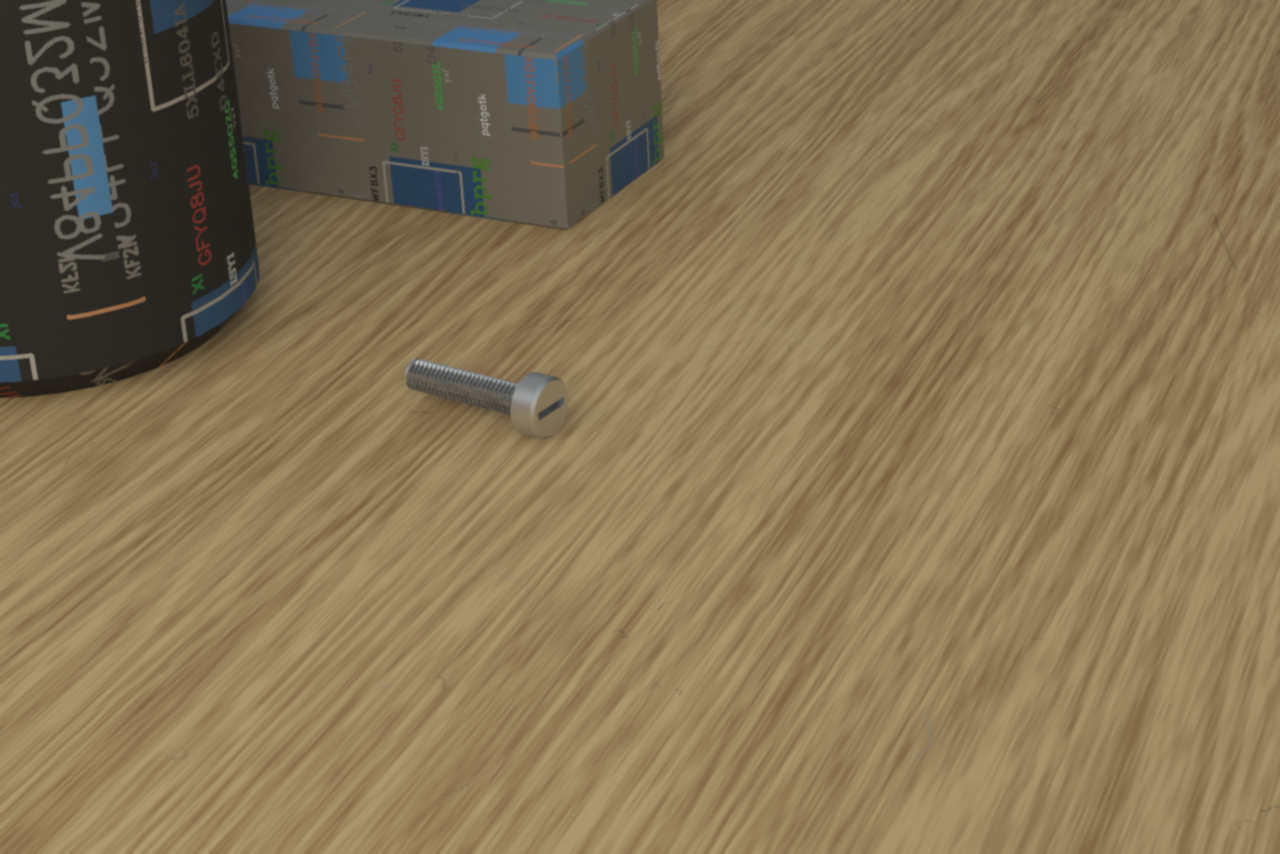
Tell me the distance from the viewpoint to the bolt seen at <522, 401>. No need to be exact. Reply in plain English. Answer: The distance between the lens and the bolt seen at <522, 401> is 17 in.
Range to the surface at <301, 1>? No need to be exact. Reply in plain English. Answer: The camera is separated from the surface at <301, 1> by 22 in.
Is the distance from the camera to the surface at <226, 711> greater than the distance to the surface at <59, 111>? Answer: nope
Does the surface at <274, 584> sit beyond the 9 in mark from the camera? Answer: yep
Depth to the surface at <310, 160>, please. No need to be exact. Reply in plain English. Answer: Along the camera's viewing axis, the surface at <310, 160> is 22 in out.
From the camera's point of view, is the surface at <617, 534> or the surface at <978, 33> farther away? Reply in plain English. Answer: Between the surface at <978, 33> and the surface at <617, 534>, the greater distance from the camera belongs to the surface at <978, 33>.
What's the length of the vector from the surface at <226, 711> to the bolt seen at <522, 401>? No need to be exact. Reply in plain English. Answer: The Euclidean distance from the surface at <226, 711> to the bolt seen at <522, 401> measures 4 in.
